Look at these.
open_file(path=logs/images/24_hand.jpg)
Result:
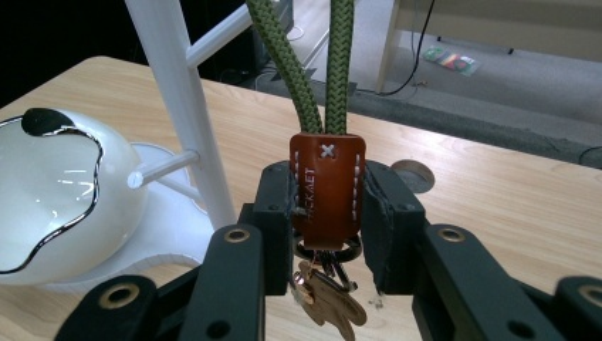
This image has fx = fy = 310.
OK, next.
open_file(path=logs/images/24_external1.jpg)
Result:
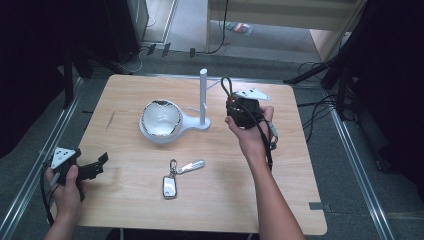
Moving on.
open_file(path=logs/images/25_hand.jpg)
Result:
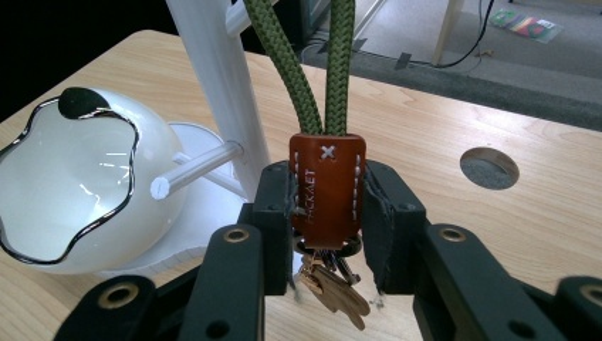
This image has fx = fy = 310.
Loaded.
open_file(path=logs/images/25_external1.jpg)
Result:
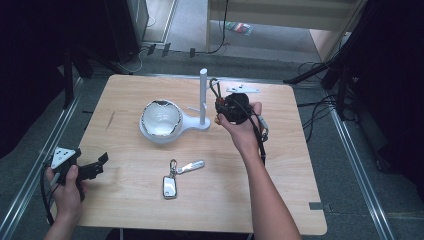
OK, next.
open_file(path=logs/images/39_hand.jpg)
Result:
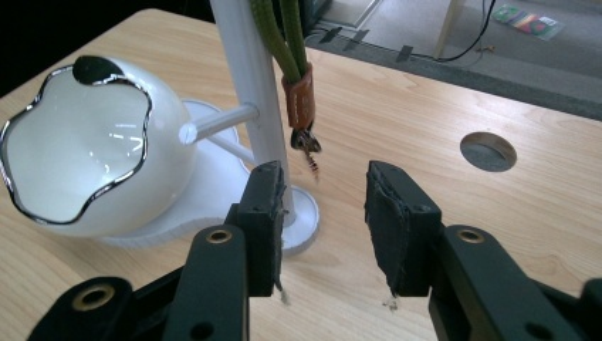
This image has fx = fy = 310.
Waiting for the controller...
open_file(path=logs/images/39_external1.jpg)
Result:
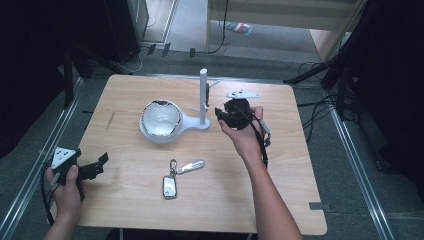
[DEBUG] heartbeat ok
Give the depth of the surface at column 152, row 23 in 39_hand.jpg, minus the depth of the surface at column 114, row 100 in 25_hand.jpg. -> 10.6 in.
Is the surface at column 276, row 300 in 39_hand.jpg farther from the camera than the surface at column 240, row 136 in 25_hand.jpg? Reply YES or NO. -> YES.
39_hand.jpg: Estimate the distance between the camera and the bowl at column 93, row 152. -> Around 10.7 in.
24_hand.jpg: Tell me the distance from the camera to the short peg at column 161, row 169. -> Around 5.5 in.
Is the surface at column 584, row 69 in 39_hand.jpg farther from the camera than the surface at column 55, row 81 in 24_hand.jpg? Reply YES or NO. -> YES.
